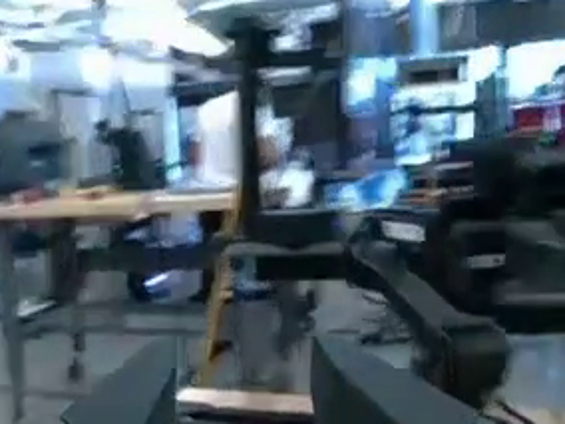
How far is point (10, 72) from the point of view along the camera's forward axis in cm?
536.1

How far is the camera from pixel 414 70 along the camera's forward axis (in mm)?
4591

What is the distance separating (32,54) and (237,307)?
4.781m

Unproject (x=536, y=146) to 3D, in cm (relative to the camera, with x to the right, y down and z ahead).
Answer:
(22.4, -5.7, 61.9)

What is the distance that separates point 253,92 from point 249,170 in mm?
159

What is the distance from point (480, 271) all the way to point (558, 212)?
8.7 cm

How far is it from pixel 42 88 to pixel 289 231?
189.60 inches

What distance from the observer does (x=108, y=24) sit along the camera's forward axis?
17.241 feet

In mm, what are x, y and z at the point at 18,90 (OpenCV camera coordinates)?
(-2301, -1063, 5426)

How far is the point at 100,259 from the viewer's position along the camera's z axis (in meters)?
3.432

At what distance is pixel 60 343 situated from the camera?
4.136m

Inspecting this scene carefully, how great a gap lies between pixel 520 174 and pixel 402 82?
13.483 ft

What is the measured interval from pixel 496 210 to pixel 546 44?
16.496ft

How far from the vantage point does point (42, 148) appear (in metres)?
4.273

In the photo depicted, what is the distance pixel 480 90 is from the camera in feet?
15.646

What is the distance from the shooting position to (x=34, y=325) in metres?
3.830

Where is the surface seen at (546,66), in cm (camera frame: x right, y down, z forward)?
(195.4, -108.4, 524.7)

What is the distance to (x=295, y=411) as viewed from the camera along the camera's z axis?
0.893m
